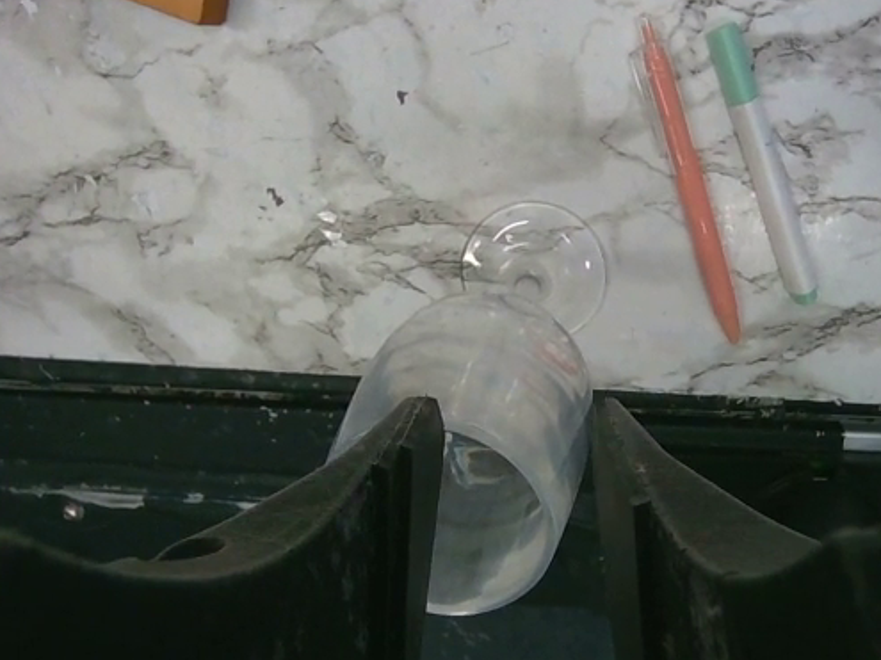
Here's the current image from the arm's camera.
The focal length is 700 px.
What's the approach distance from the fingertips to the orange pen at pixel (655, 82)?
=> Around 7.0 inches forward.
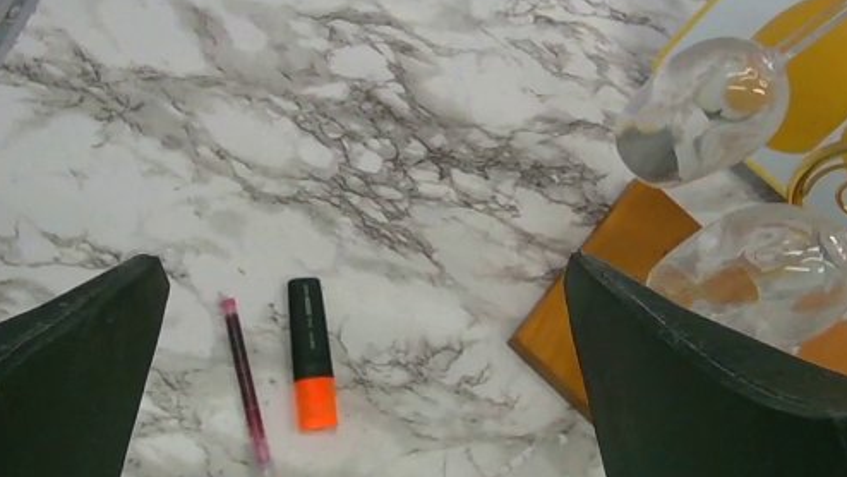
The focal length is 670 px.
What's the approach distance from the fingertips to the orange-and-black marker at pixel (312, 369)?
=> Around 4.6 inches forward.
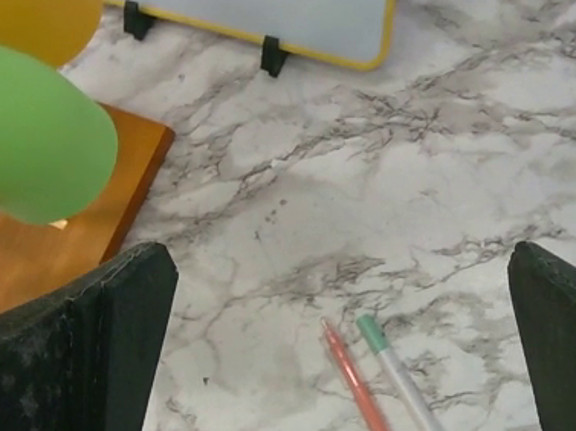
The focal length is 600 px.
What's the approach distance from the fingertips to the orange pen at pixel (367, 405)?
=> Around 3.1 inches forward.
